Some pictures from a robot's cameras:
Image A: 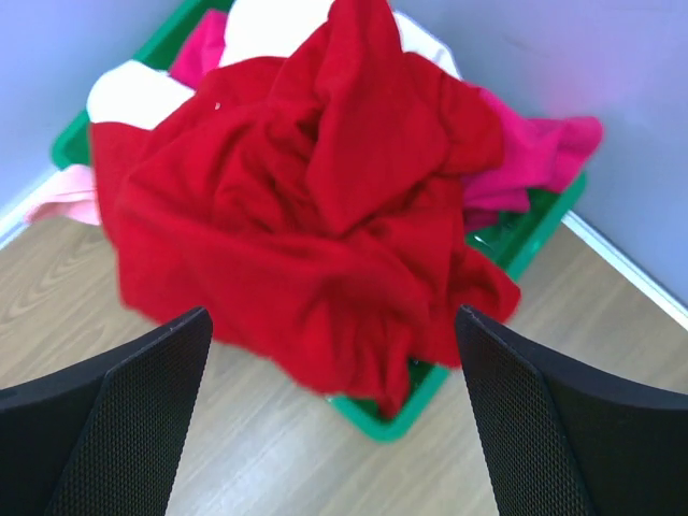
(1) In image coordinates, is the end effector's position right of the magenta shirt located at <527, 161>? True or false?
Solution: false
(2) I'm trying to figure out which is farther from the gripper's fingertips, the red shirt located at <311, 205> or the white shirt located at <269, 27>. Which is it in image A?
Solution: the white shirt
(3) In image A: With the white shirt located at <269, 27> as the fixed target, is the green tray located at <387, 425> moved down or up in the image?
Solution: up
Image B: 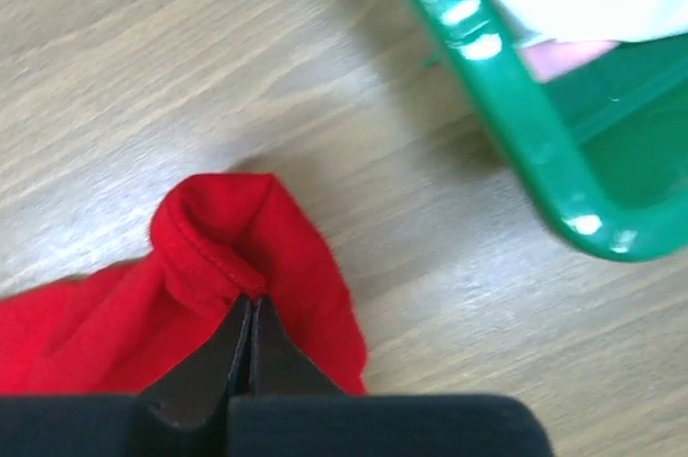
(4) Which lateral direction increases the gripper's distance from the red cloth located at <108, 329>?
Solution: right
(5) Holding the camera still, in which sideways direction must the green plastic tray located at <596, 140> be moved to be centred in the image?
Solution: left
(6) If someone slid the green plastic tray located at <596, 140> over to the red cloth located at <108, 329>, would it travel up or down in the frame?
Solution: down
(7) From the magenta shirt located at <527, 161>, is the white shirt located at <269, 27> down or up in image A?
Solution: up
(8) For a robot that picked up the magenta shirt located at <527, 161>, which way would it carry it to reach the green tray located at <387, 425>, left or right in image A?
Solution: left
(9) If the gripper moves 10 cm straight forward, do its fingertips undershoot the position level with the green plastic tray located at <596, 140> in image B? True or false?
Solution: false
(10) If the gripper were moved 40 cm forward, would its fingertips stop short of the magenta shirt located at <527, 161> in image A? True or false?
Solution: false
